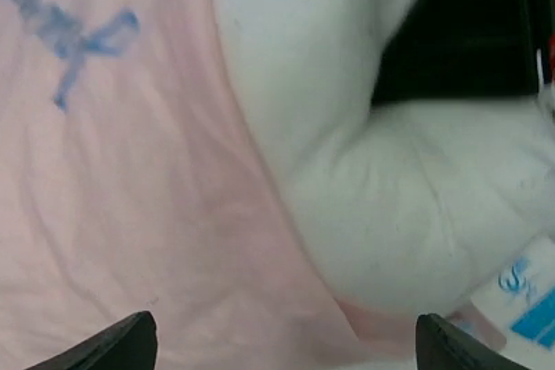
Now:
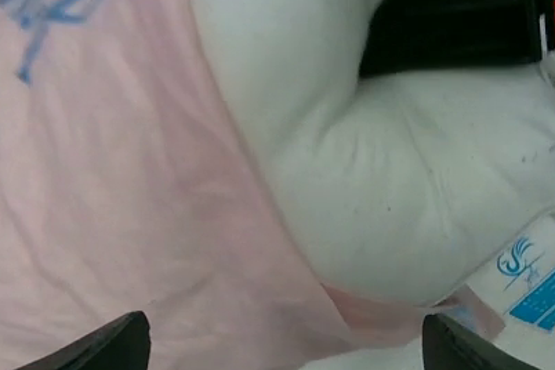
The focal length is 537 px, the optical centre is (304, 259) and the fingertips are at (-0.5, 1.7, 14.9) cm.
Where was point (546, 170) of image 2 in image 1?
[543, 194]
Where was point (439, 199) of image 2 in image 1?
[444, 220]
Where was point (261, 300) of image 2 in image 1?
[278, 313]
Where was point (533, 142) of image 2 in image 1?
[531, 168]
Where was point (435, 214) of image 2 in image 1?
[440, 234]
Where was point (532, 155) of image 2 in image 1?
[530, 180]
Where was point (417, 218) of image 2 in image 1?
[424, 237]
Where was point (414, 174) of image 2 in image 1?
[421, 196]
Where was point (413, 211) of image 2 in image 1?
[420, 231]
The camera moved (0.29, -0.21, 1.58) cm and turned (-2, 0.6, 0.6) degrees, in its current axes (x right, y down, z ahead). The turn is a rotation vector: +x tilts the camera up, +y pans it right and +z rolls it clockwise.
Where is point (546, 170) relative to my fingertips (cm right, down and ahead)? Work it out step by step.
In image 1: (543, 194)
Lens distortion: small
Corrected for the turn = (543, 194) rotated by (2, -0.6, -0.6) degrees = (537, 173)
Shift in x = 537 - 546 = -9 px, too small to triangulate
Estimated depth ~ 21.0 cm
Right of the camera = (x - centre x) * depth / focal length = (546 - 304) * 21.0 / 537 = 9.5 cm
Down from the camera = (y - centre y) * depth / focal length = (170 - 259) * 21.0 / 537 = -3.5 cm
From the fingertips = (right, down, depth) - fingertips = (9.5, -3.5, 21.0) - (-0.5, 1.7, 14.9) = (10.0, -5.2, 6.1) cm
Between the fingers? no
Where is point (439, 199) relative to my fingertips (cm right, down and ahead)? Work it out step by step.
In image 1: (444, 220)
Lens distortion: small
Corrected for the turn = (444, 220) rotated by (2, -0.6, -0.6) degrees = (438, 200)
Shift in x = 438 - 439 = -1 px, too small to triangulate
Estimated depth ~ 21.5 cm
Right of the camera = (x - centre x) * depth / focal length = (439 - 304) * 21.5 / 537 = 5.4 cm
Down from the camera = (y - centre y) * depth / focal length = (199 - 259) * 21.5 / 537 = -2.4 cm
From the fingertips = (right, down, depth) - fingertips = (5.4, -2.4, 21.5) - (-0.5, 1.7, 14.9) = (5.9, -4.1, 6.6) cm
Between the fingers? no
